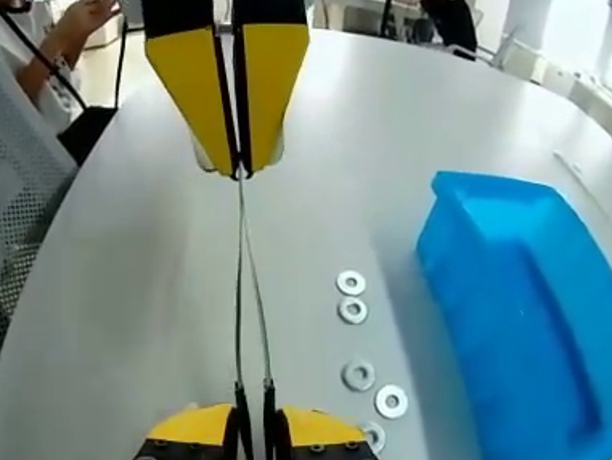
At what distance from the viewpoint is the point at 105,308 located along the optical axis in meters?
0.147

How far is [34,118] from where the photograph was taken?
0.602 feet

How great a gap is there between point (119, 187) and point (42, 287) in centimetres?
9.3

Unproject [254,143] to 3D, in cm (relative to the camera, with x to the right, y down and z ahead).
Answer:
(-1.5, -2.5, 9.7)

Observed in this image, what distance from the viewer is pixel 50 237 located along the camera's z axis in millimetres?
172

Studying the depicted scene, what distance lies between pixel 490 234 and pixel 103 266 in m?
0.245

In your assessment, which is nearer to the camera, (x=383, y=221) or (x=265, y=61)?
(x=265, y=61)

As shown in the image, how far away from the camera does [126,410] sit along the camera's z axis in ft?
0.373

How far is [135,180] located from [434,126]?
30.7 cm

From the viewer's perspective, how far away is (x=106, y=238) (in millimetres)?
179

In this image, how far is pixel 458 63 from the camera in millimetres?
655

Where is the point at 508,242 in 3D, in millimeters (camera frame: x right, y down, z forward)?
(149, 6, 218)

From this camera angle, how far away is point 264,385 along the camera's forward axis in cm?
13.2

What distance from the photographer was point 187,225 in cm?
19.5

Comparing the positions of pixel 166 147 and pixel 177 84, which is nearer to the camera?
pixel 177 84

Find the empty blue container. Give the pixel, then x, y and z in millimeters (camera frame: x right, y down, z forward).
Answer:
(540,330), at (152, 59, 172)

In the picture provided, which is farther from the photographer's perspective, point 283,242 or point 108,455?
point 283,242

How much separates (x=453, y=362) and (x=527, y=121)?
19.79 inches
